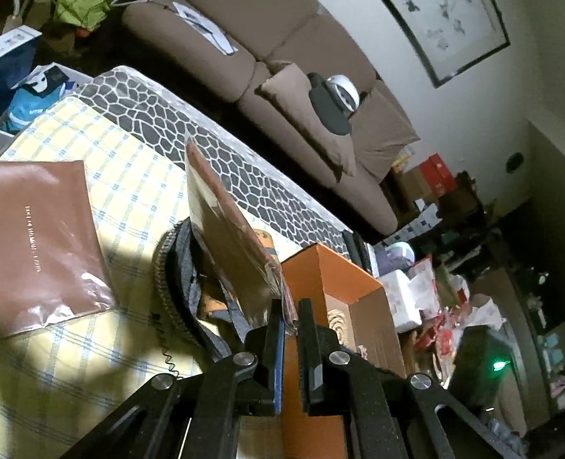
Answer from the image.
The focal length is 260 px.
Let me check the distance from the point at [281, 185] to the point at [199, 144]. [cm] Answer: 22.5
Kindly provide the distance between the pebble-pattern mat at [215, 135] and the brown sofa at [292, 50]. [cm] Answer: 110.8
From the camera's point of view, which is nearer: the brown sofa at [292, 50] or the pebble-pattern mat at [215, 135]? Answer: pebble-pattern mat
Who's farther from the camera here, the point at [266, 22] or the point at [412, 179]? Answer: point at [412, 179]
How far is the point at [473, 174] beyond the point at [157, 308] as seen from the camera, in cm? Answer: 210.8
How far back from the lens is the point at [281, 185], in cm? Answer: 60.2
